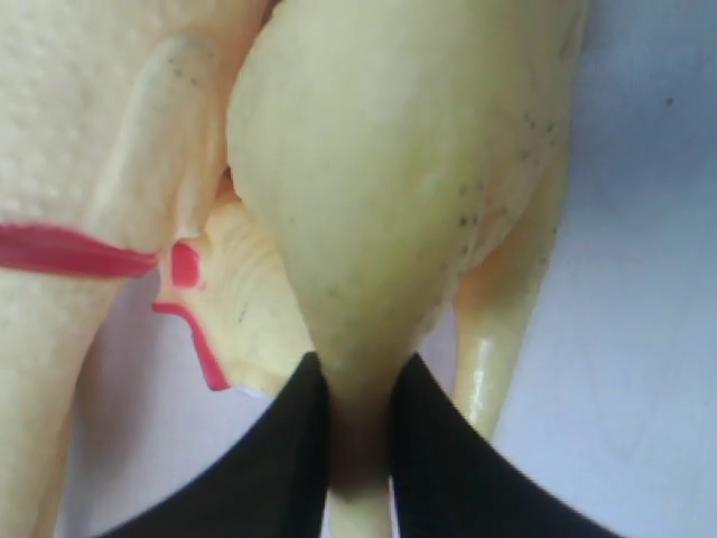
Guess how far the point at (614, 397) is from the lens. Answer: Its depth is about 15 cm.
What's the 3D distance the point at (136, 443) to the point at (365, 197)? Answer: About 16 cm.
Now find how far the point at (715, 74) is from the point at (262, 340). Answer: 14 cm or so.
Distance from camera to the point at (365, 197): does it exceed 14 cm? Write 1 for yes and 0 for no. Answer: 0
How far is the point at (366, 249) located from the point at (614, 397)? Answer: About 11 cm, straight-line.
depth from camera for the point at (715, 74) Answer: Somewhere near 15 cm.
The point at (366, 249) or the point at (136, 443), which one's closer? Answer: The point at (366, 249) is closest.
